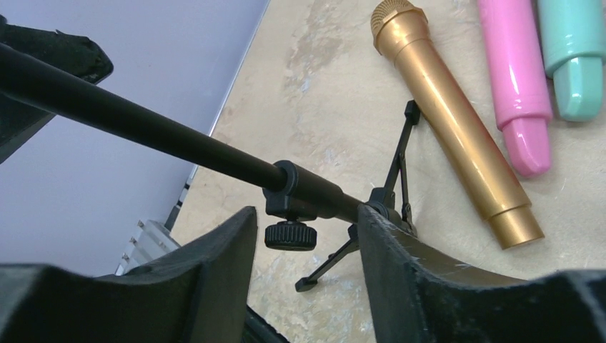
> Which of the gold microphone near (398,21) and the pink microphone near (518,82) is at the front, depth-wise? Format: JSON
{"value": "pink microphone"}
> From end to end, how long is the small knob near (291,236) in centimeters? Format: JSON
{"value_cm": 2.2}
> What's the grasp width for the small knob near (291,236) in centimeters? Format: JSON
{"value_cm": 1.2}
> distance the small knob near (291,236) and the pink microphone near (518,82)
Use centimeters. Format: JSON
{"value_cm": 18.5}
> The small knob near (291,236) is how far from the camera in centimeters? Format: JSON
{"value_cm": 13.0}
